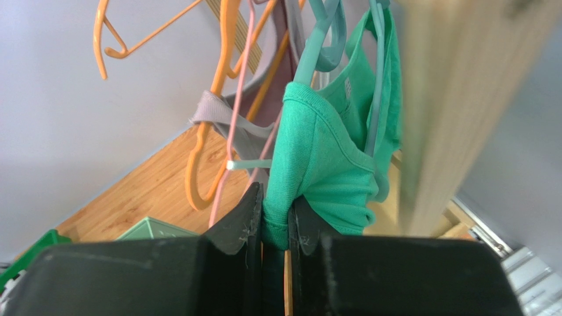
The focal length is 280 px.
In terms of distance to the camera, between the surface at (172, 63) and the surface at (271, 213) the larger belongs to the surface at (172, 63).
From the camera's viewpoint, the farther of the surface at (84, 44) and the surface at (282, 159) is the surface at (84, 44).
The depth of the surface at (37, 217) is 85.8 cm.
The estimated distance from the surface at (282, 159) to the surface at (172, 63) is 71.7 cm.
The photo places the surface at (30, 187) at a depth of 77.7 cm.
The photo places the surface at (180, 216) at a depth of 76.1 cm.
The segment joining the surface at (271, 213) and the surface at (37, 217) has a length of 105.7 cm.
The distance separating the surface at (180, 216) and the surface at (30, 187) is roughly 43.2 cm.
